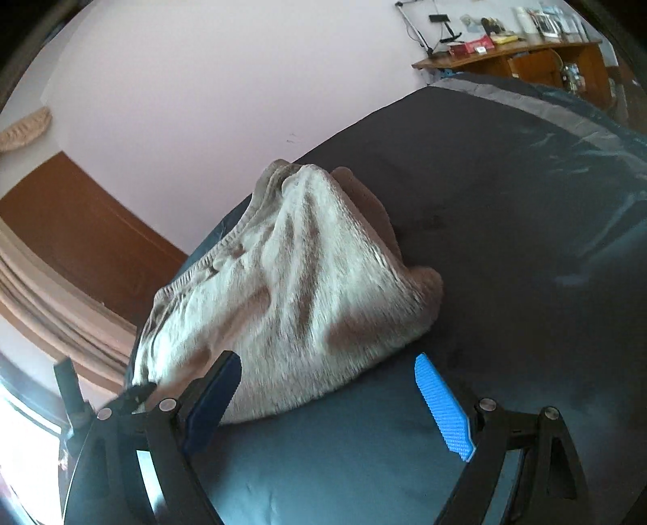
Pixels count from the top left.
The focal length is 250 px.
The camera is separated from the surface at (138, 245) by 152.0 cm.
Comparing the surface at (163, 410) with the bare sheet at (506, 242), the nearer to the camera is the surface at (163, 410).
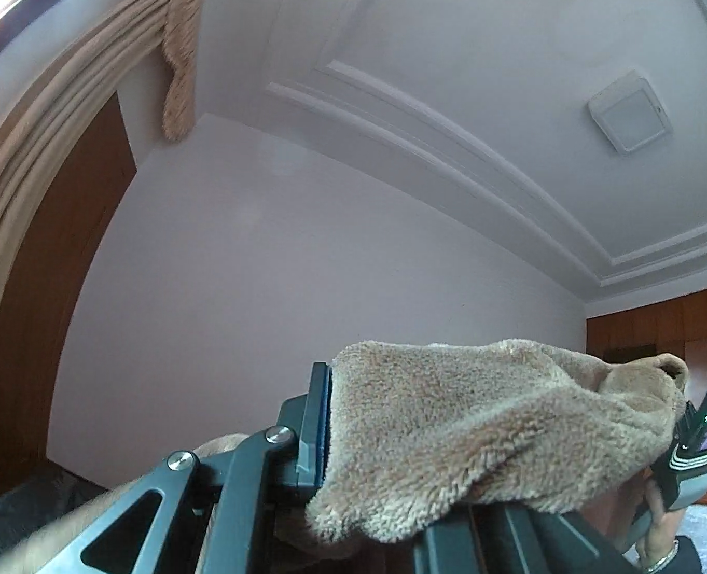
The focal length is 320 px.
The camera is separated from the beige curtain at (181, 40) by 91.3 cm.
Comparing the surface at (591, 240) with the surface at (150, 449), the nearer to the camera is the surface at (150, 449).
